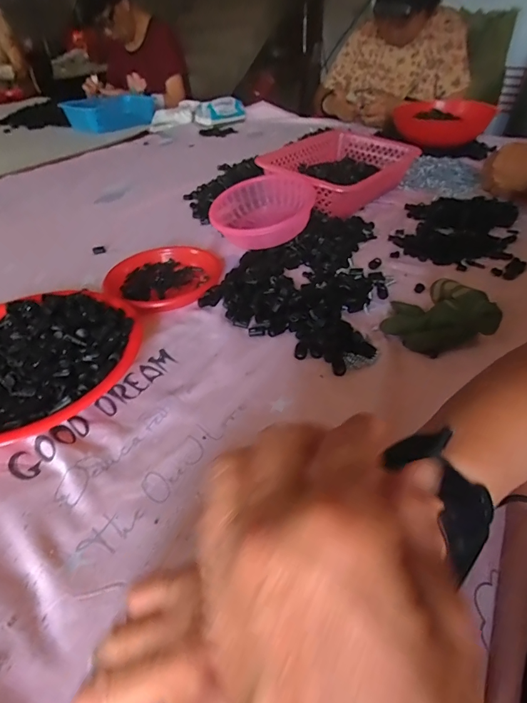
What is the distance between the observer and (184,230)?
73.5 cm

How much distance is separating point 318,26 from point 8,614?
2832 mm

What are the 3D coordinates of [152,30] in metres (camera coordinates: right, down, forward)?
(-0.382, -1.103, 1.401)

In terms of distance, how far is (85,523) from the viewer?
12.80 inches

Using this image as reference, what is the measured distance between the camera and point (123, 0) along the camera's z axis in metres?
1.33

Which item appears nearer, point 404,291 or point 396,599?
point 396,599

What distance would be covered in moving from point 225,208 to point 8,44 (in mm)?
1839

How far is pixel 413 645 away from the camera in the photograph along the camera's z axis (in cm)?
10.6

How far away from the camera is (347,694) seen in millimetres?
100

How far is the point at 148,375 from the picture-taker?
0.46m

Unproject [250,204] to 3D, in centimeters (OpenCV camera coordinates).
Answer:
(-2.4, -25.9, 72.0)

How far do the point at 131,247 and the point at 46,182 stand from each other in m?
0.37

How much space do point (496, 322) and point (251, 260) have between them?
0.35m

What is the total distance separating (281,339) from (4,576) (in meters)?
0.33

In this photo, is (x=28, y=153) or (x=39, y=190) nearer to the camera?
(x=39, y=190)

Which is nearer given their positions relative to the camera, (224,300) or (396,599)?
(396,599)

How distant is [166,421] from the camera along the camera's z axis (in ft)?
1.31

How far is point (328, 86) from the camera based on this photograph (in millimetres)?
1335

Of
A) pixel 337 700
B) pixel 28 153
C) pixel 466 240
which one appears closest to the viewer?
pixel 337 700

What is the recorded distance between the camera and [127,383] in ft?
1.46

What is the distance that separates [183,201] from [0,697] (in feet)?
2.53

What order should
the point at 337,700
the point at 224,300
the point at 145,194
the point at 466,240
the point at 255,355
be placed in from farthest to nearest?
the point at 145,194
the point at 466,240
the point at 224,300
the point at 255,355
the point at 337,700

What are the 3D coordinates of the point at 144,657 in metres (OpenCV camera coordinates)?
(-0.056, 0.144, 0.192)
